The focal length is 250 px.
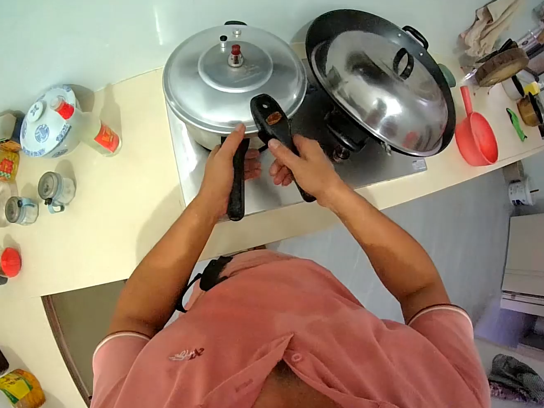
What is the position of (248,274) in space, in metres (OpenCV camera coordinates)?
(-0.035, 0.110, 0.383)

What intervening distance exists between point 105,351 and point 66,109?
44.6 centimetres

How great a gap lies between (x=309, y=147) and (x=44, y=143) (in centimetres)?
64.1

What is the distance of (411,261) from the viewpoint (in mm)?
346

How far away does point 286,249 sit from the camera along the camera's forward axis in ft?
4.896

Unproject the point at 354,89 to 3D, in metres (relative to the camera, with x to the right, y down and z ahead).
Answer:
(0.185, -0.249, 0.494)

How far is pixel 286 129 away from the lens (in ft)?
1.338

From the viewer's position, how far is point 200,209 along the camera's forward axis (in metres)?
0.371

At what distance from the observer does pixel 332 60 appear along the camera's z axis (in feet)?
1.646

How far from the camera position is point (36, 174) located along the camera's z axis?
54.4 cm

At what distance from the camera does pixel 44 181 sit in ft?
1.535

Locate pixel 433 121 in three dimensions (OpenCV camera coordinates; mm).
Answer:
(390, -199, 497)

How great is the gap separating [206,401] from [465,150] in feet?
3.442

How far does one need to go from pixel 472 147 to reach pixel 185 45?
97.2 centimetres

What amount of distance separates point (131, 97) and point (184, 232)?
0.530 meters

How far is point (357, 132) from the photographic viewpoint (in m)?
0.498

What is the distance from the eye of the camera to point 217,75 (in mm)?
398
